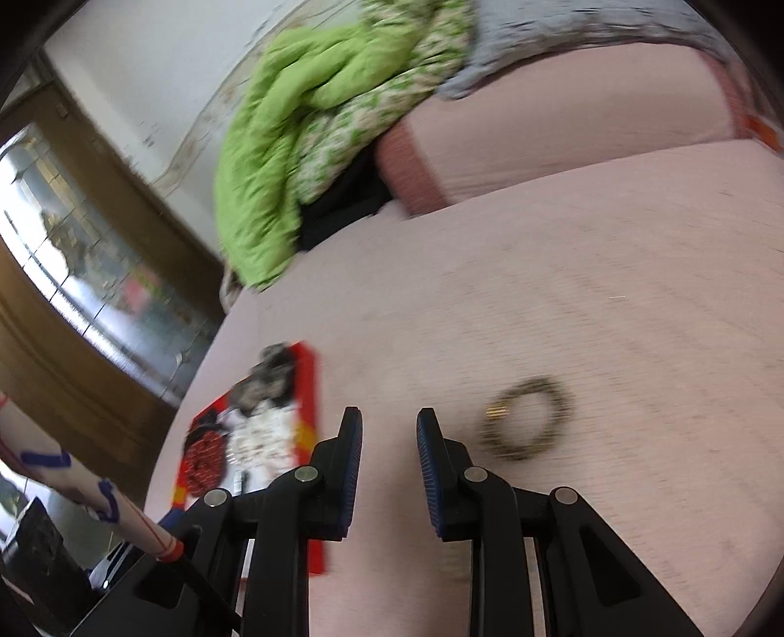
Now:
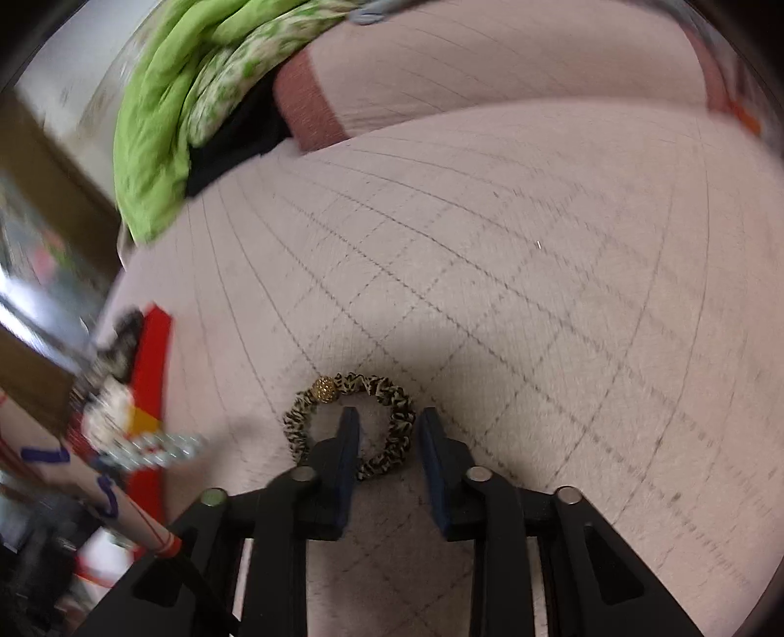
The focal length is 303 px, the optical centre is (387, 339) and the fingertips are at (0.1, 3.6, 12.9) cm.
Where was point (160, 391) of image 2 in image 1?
[313, 413]
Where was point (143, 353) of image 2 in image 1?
[301, 380]
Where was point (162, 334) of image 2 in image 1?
[310, 366]
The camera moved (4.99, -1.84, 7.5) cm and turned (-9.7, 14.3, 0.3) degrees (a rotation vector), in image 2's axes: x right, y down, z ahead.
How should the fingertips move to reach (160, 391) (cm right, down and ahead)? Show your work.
Same point in image 1: (313, 413)
Lens distortion: too large to triangulate
Estimated depth ≈ 20.6 cm
Right of the camera ≈ -19.8 cm
Down from the camera ≈ 4.5 cm
Offset = (right, down, depth) − fingertips = (-19.8, 4.5, 20.6) − (0.1, 3.6, 12.9) = (-19.9, 0.9, 7.7) cm
Would closing now pinch that exact spot? no
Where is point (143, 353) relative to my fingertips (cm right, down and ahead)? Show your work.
Same point in image 1: (301, 380)
Lens distortion: too large to triangulate
Estimated depth ≈ 20.1 cm
Right of the camera ≈ -21.4 cm
Down from the camera ≈ 1.2 cm
Offset = (right, down, depth) − fingertips = (-21.4, 1.2, 20.1) − (0.1, 3.6, 12.9) = (-21.5, -2.4, 7.2) cm
Would closing now pinch that exact spot? no
